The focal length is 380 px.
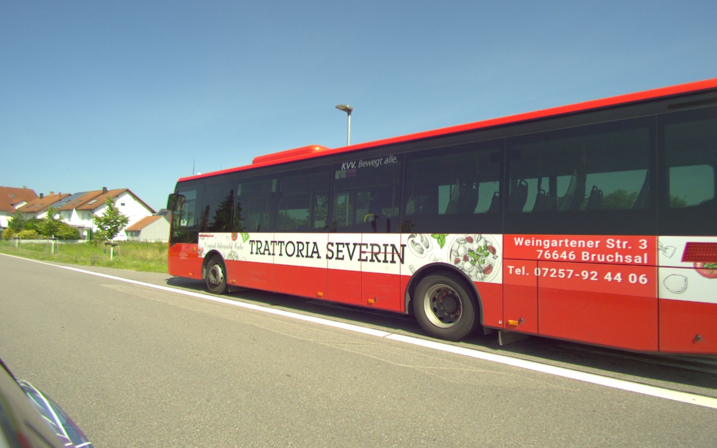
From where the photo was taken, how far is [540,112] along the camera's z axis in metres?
4.66

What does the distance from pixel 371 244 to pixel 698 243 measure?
153 inches

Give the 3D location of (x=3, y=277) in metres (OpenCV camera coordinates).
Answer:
(-11.88, 1.74, 12.79)

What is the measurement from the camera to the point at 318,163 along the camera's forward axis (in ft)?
23.6

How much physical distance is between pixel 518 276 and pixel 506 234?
0.52m

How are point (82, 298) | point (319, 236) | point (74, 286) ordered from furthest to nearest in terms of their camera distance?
1. point (74, 286)
2. point (82, 298)
3. point (319, 236)

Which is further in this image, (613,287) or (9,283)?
(9,283)

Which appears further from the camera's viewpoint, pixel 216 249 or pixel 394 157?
pixel 216 249

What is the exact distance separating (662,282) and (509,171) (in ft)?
11.9

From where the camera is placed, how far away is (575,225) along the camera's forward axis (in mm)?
4349

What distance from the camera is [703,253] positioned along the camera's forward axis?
11.9 ft

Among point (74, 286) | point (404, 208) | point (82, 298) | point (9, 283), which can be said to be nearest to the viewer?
point (404, 208)

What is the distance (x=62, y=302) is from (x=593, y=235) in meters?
9.68

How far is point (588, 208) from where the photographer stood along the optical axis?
4.27 m

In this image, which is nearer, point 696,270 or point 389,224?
point 696,270

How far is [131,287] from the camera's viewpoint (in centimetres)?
1025

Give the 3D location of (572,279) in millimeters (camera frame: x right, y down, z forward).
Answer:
(2372, 600, 4281)

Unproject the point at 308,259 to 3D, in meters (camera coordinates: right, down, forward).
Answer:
(-0.91, 0.62, 7.01)

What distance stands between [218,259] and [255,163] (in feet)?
7.96

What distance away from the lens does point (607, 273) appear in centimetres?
407

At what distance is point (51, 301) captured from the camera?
8.13 metres

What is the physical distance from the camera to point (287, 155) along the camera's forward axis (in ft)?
26.0

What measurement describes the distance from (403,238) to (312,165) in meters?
2.52
